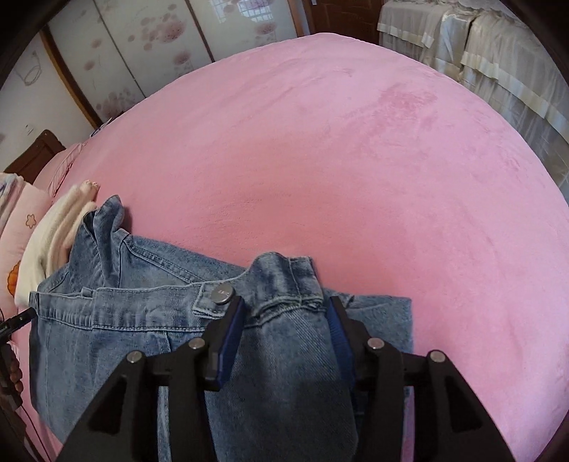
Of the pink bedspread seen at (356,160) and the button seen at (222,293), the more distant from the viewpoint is the pink bedspread.
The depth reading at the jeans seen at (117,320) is 0.15 m.
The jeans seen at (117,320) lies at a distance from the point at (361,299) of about 0.20 m.
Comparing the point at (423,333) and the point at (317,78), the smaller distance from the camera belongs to the point at (423,333).
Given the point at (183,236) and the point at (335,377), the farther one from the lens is the point at (183,236).
